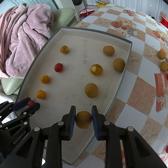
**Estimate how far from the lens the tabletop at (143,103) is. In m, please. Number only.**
0.126

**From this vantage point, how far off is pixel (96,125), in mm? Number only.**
73

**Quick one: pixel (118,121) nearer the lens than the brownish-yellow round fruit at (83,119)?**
no

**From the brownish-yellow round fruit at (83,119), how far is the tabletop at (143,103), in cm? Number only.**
12.7

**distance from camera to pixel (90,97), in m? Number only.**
0.152

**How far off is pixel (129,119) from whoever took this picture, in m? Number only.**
0.126

